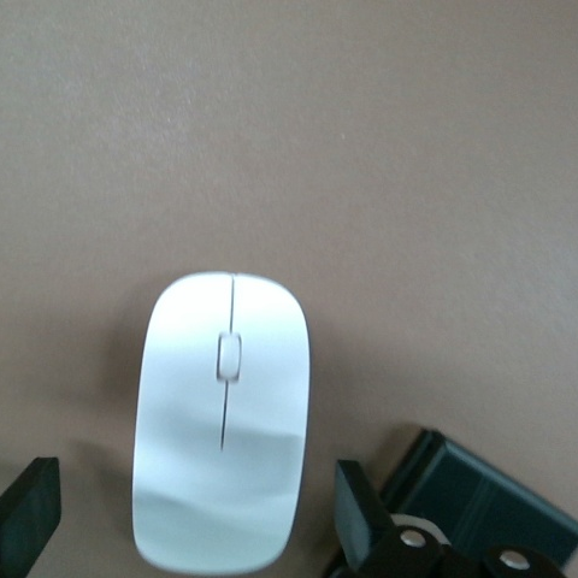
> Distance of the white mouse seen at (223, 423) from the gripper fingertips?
2.5cm
